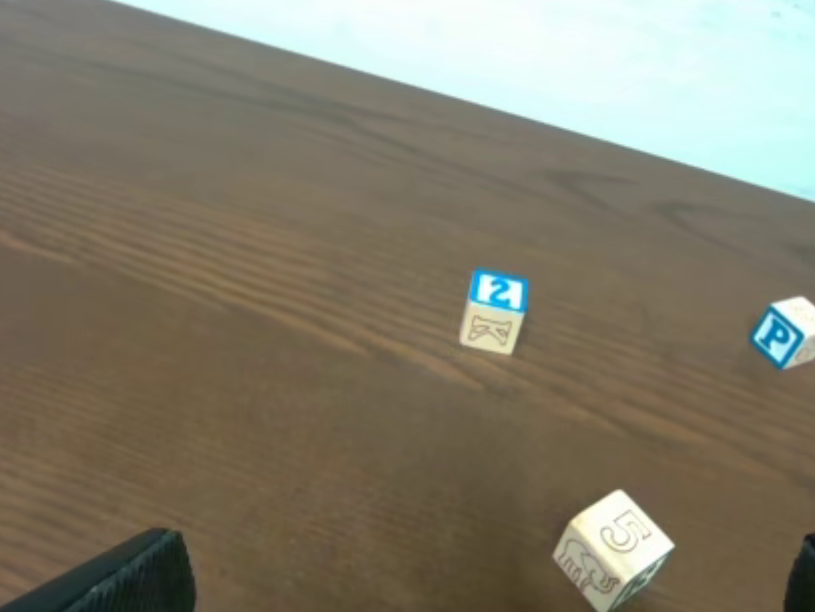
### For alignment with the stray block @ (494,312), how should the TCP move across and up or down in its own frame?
5 mm to the right; 62 mm down.

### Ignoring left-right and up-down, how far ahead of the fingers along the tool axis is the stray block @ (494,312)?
230 mm.

